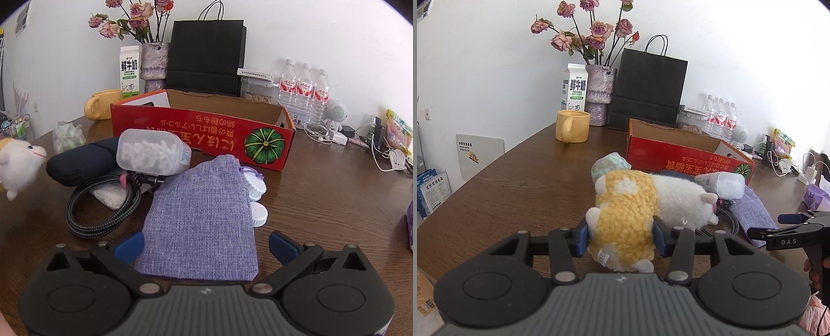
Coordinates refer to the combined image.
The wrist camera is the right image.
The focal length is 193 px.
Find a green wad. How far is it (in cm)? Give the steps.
Pixel: (609, 164)
Opposite edges: (591, 173), (624, 159)
Apparent size = sqrt((624 - 591)^2 + (173 - 159)^2) = 36 px
Real size: about 5.8 cm
Distance = focal length * real size / apparent size = 193 * 5.8 / 36 = 31.1 cm
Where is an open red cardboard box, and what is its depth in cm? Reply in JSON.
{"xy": [680, 155], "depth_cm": 39.8}
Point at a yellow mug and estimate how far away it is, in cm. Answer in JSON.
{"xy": [572, 125], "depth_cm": 48.6}
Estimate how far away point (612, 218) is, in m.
0.121
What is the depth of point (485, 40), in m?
0.649
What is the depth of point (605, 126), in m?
0.755
